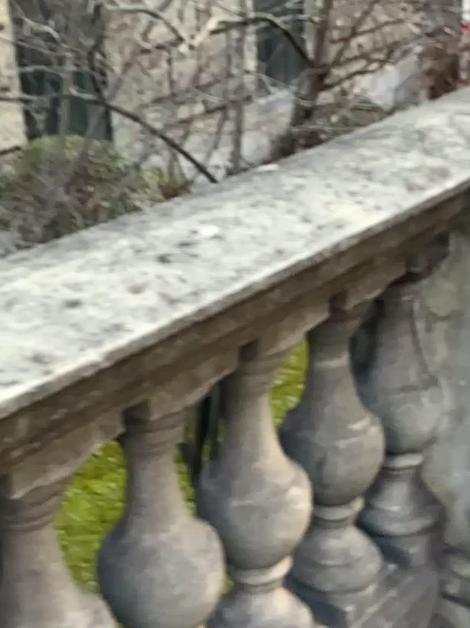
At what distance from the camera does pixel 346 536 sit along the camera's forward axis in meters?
2.19

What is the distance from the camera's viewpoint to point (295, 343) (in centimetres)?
204

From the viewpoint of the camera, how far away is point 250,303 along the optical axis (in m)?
1.60

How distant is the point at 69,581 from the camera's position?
199 centimetres

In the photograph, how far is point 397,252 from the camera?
1944 mm

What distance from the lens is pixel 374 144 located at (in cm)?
220

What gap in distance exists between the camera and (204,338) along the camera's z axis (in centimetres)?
159

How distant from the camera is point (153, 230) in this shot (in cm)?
170
